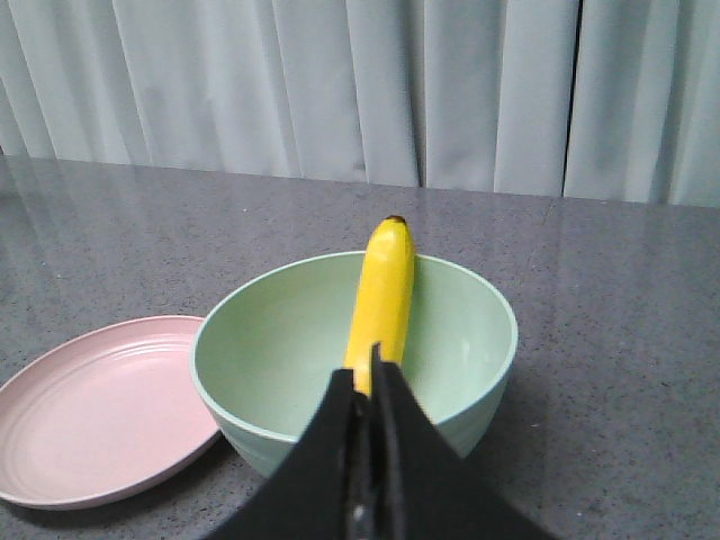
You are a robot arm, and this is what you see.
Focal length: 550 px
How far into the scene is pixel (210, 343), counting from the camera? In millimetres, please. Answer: 357 millimetres
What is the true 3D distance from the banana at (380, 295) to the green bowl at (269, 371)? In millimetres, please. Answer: 100 millimetres
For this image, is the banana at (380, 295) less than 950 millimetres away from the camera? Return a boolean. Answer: True
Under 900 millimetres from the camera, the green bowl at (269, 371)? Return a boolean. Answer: True
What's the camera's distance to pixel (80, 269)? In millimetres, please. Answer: 672 millimetres
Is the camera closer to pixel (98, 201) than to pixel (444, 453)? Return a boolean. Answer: False
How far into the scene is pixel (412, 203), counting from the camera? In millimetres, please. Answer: 769 millimetres
